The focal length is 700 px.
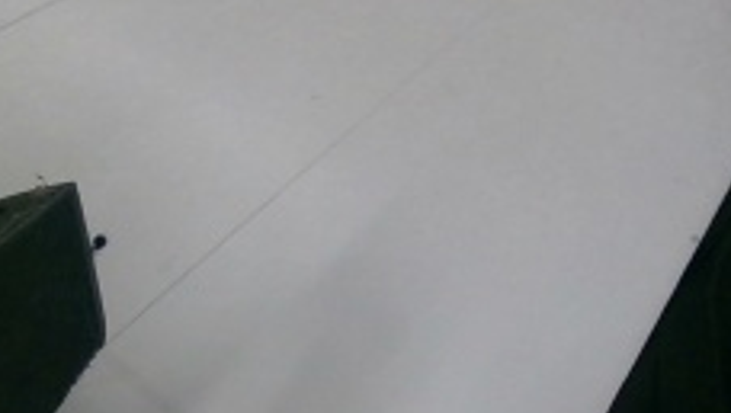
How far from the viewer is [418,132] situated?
22.5 centimetres

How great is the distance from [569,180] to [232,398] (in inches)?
5.10

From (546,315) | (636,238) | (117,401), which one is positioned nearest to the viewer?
(117,401)

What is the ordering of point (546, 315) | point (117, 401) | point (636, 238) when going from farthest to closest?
point (636, 238)
point (546, 315)
point (117, 401)

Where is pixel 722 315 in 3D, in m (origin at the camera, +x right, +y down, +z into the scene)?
(0.140, 0.042, 0.262)

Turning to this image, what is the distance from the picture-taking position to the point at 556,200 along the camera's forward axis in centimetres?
22.2

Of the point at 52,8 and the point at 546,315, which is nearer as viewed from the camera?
the point at 546,315

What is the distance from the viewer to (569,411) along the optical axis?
0.591ft

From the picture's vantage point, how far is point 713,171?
248mm

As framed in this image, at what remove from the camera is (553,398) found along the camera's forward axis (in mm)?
181

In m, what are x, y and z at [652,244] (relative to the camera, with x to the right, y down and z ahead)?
(0.093, 0.012, 0.221)

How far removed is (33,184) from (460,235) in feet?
0.381

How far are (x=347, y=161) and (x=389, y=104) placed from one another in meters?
0.029

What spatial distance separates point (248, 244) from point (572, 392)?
9.7 centimetres

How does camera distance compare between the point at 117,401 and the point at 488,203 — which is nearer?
the point at 117,401

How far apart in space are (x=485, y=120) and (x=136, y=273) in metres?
0.123

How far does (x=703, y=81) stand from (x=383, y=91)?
0.451 feet

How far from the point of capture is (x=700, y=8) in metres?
0.306

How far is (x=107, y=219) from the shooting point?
0.602 feet

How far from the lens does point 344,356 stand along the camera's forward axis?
6.90 inches

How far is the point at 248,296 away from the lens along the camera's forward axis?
0.589 ft

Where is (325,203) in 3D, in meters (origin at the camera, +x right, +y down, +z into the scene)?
(-0.011, -0.001, 0.201)
